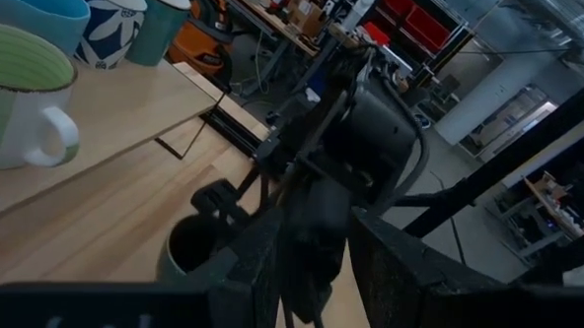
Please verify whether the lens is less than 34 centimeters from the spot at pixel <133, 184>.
no

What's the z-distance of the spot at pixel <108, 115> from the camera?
40 centimeters

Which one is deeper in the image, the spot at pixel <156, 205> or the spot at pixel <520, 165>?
the spot at pixel <520, 165>

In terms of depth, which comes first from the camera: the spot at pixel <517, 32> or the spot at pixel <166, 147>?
the spot at pixel <166, 147>

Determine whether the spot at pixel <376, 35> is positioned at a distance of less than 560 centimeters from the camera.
yes

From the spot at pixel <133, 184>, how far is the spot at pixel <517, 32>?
585 centimeters

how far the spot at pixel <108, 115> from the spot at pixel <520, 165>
72 centimeters

